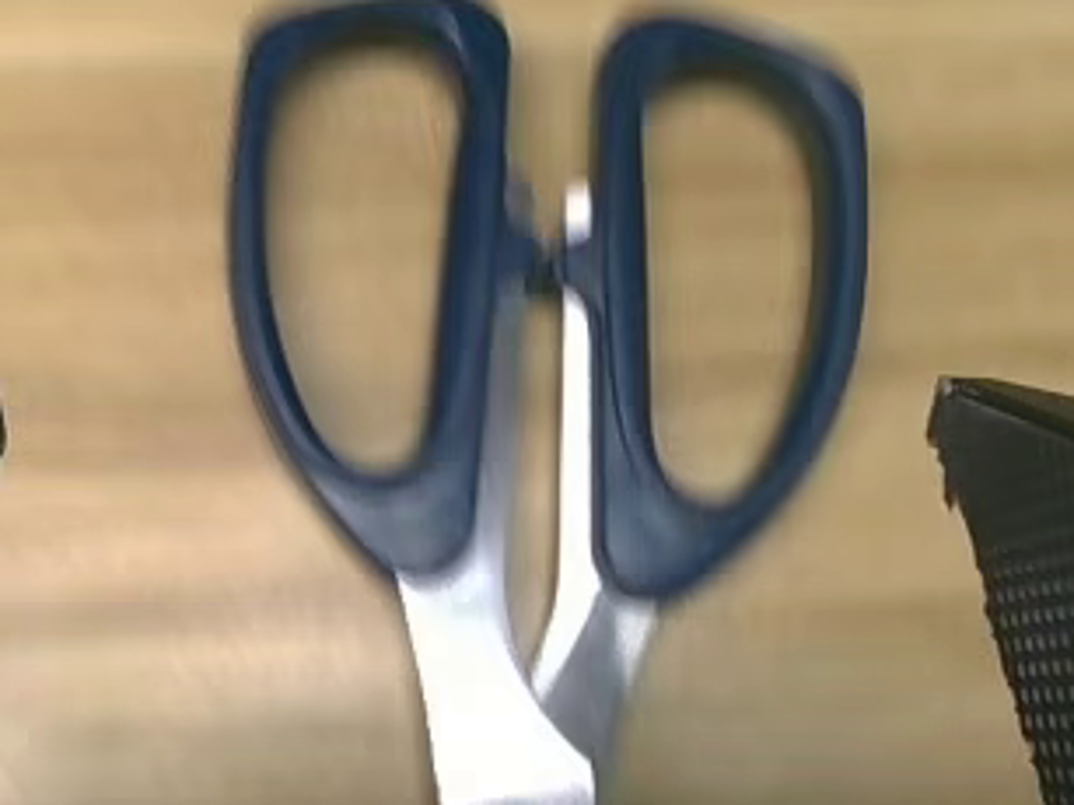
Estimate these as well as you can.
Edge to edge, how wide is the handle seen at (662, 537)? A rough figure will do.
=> 4 cm
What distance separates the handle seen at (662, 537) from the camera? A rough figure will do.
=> 17 cm
